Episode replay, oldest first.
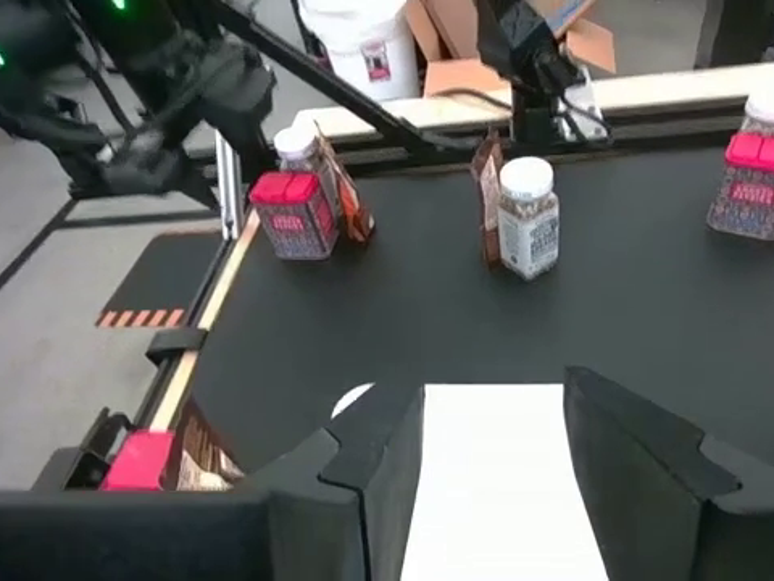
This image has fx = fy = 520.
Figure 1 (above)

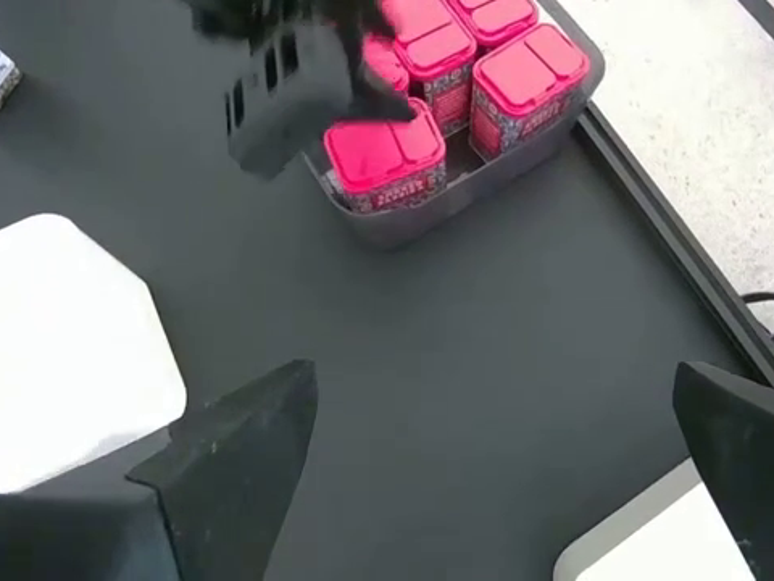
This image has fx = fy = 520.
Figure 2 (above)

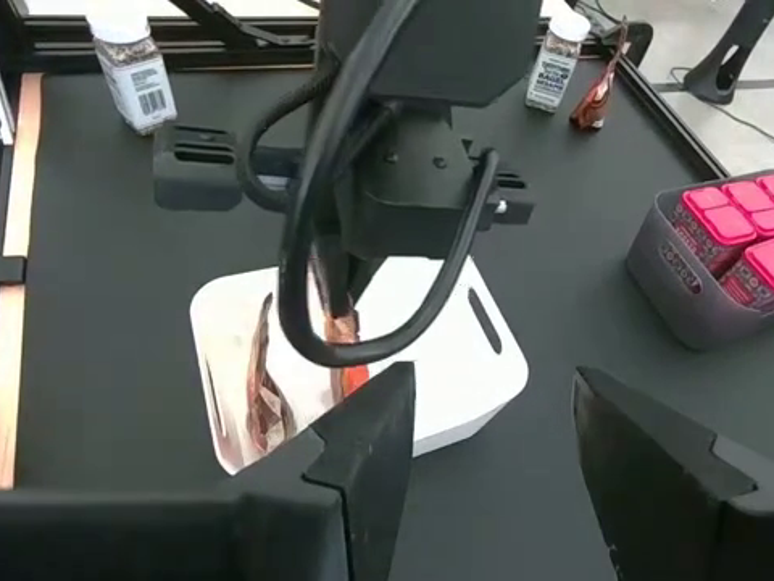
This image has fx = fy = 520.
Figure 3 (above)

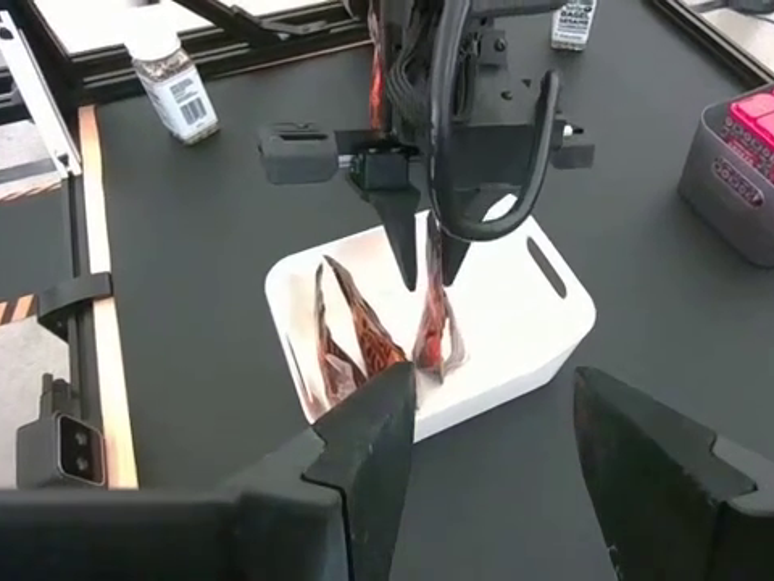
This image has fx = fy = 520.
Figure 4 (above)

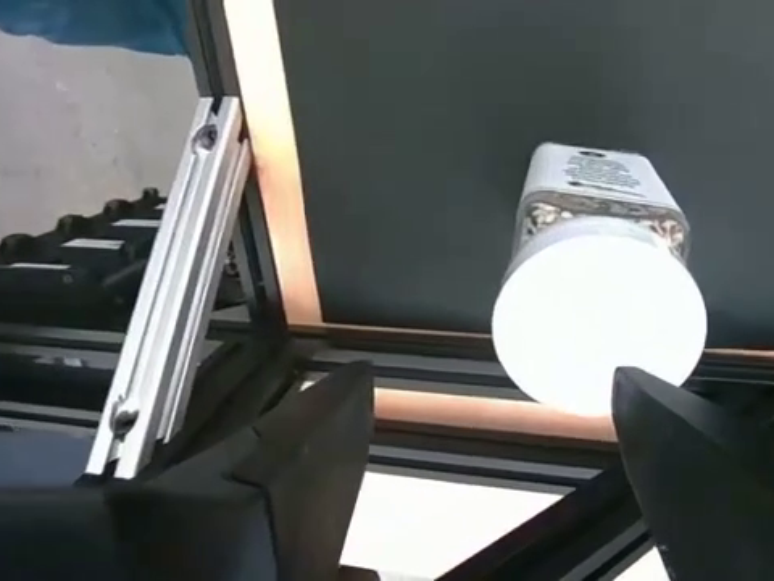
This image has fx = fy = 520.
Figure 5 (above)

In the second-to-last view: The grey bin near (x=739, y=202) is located 17 in from the end effector's fingertips.
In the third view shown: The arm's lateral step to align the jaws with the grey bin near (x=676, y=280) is 8 in right.
